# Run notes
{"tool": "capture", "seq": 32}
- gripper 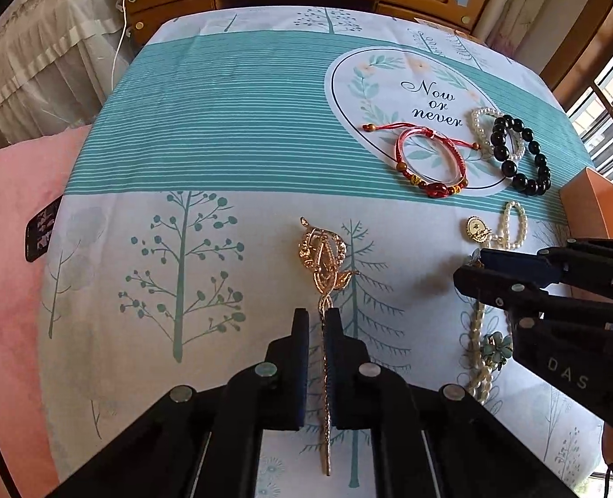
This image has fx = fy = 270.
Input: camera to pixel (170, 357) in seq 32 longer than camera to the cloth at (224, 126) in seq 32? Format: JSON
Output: {"value": false}
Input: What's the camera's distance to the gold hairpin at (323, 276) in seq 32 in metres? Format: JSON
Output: {"value_m": 0.150}
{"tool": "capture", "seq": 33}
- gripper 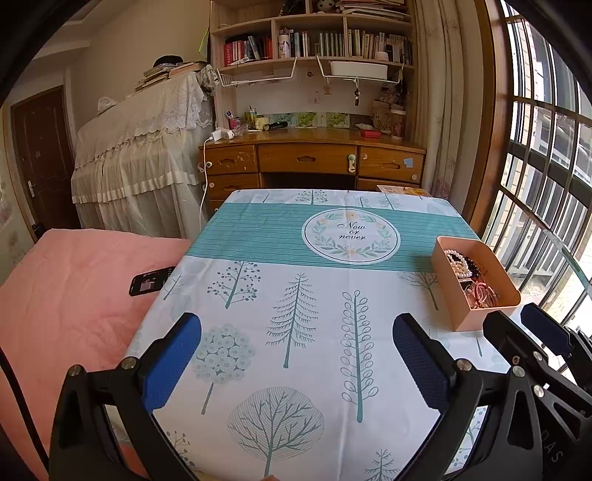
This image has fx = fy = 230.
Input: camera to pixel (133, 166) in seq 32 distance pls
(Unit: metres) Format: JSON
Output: {"value_m": 0.172}
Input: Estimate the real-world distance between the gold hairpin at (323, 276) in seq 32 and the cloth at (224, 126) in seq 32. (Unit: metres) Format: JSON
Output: {"value_m": 0.136}
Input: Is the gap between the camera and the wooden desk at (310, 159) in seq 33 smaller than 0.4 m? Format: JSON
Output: {"value": false}
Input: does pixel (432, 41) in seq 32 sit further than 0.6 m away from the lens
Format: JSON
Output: {"value": false}
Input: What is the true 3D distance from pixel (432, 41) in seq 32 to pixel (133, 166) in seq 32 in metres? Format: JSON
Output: {"value_m": 0.390}
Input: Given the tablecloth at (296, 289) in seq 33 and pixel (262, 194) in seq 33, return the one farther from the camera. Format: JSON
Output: {"value": "pixel (262, 194) in seq 33"}
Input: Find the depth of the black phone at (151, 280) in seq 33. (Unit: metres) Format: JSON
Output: {"value_m": 0.557}
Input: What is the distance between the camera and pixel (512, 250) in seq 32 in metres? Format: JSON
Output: {"value_m": 0.165}
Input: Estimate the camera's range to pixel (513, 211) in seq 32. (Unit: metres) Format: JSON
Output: {"value_m": 0.177}
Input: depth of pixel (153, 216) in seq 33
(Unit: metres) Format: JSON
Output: {"value_m": 1.295}
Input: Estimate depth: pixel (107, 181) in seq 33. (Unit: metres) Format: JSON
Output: {"value_m": 1.161}
